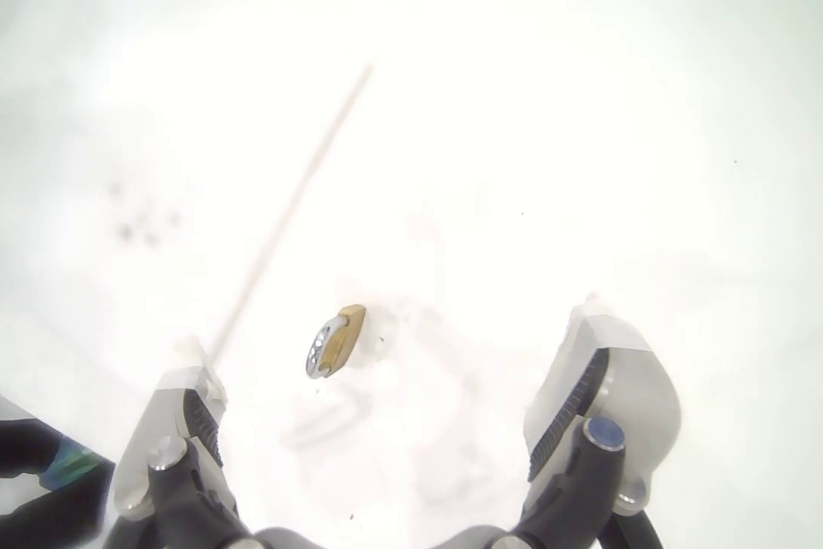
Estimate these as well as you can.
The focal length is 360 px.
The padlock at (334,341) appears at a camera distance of 220 mm.
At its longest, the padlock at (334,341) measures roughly 52 mm.
